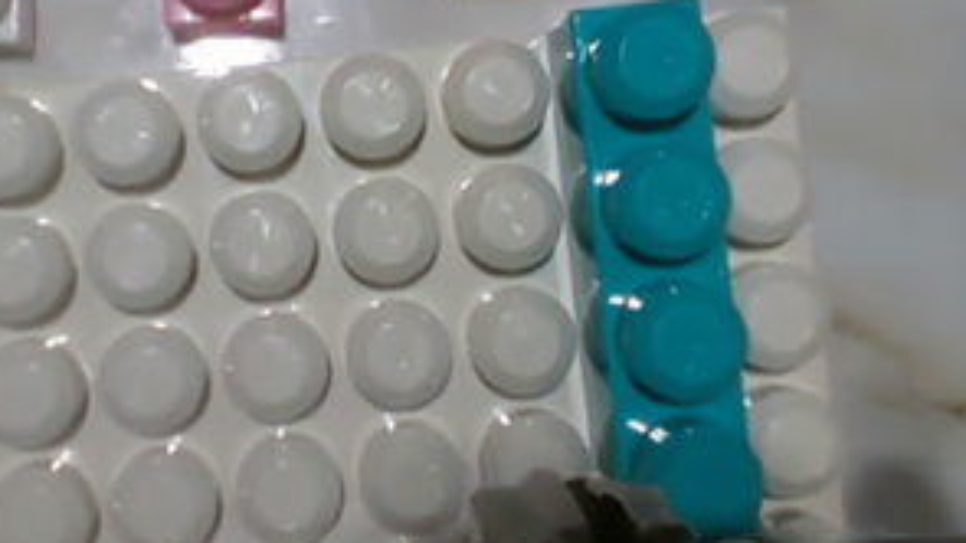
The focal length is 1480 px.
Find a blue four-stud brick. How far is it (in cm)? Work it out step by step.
Pixel: (653, 201)
Endpoints: (596, 278), (723, 264)
Size in pixels = √((723 − 596)² + (278 − 264)²) = 128 px
Actual size ≈ 2.9 cm
Distance from the camera = focal length × actual size / size in pixels = 1480 × 2.9 / 128 = 33.5 cm
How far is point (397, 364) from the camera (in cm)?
37.6
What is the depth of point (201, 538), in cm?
37.4
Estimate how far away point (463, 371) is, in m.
0.385
